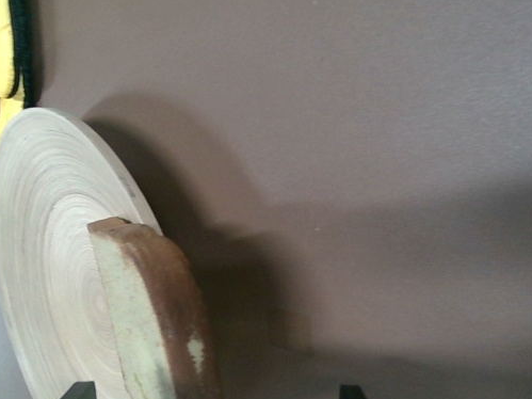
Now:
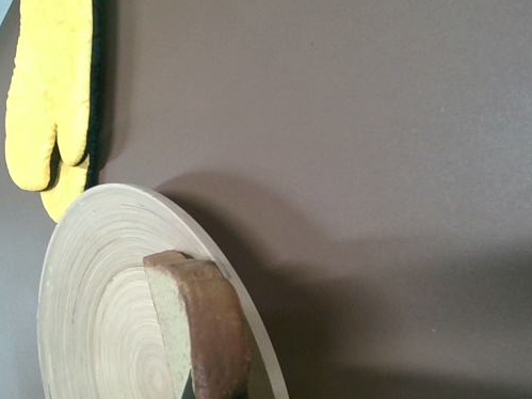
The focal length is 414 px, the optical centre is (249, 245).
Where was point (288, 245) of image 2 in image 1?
[196, 156]
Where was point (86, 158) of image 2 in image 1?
[19, 89]
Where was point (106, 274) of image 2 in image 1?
[46, 203]
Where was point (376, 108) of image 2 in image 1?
[258, 4]
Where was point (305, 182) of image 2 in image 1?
[205, 90]
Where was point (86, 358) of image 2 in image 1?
[40, 287]
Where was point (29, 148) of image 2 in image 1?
out of view
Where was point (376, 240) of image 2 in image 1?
[265, 141]
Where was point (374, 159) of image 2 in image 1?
[259, 58]
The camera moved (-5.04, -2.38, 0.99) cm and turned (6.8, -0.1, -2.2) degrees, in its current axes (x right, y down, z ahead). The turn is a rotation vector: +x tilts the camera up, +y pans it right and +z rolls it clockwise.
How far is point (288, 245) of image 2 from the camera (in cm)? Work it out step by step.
Same point in image 1: (196, 156)
Lens distortion: small
Corrected for the turn = (196, 156) rotated by (-6.8, 0.1, 2.2) degrees = (200, 204)
Parallax in x = 200 − 288 = -88 px
Pixels from centre = 200 − 249 = -49 px
Depth = (focal length × move right − pixels from centre × move ahead) / parallax = (414 × (-5.04) − (-49) × 0.99) / (-88) = (-2086.56 − (-48.51)) / (-88) = -2038.05 / (-88) = 23.2 cm
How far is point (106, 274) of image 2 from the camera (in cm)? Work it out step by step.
Same point in image 1: (46, 203)
Lens distortion: small
Corrected for the turn = (46, 203) rotated by (-6.8, 0.1, 2.2) degrees = (49, 245)
Parallax in x = 49 − 106 = -57 px
Pixels from centre = 49 − 249 = -200 px
Depth = (focal length × move right − pixels from centre × move ahead) / parallax = (414 × (-5.04) − (-200) × 0.99) / (-57) = (-2086.56 − (-198)) / (-57) = -1888.56 / (-57) = 33.1 cm
